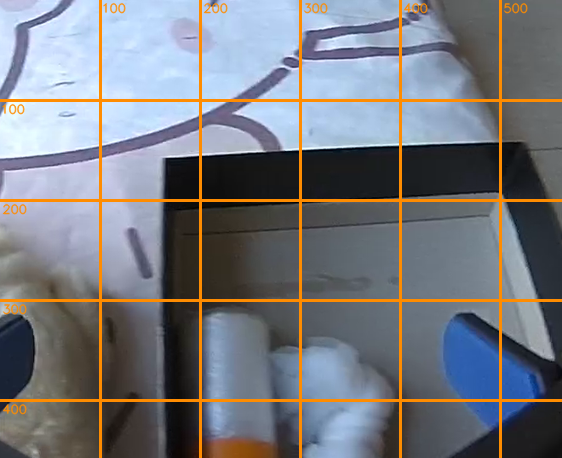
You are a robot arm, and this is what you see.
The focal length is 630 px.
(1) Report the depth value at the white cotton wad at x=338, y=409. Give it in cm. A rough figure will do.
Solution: 29
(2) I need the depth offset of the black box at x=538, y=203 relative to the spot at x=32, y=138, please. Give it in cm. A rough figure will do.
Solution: -9
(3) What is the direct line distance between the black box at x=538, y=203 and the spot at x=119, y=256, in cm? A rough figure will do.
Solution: 24
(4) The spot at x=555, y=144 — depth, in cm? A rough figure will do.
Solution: 66
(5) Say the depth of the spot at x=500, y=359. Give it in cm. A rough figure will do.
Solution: 10
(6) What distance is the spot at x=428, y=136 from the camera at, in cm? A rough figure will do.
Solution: 42
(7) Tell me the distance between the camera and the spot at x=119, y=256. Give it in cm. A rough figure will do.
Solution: 36
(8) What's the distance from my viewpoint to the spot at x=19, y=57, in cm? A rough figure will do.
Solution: 46
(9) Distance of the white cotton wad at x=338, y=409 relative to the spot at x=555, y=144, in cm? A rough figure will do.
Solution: 50
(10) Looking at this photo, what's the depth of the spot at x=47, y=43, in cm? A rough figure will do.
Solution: 47
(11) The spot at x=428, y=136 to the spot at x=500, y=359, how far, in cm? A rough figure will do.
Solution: 34
